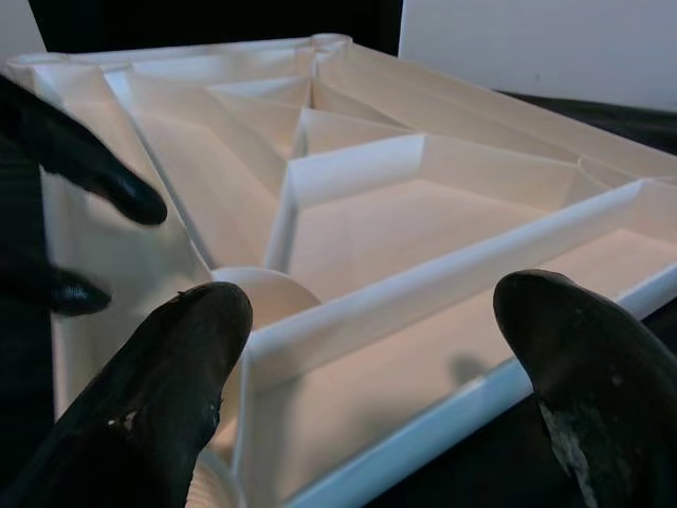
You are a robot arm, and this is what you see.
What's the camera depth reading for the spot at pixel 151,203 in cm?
16.3

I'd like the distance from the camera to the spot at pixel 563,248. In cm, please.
20.6

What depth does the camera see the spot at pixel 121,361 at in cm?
6.6

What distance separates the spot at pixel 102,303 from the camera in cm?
13.7

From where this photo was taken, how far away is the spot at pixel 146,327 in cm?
7.3

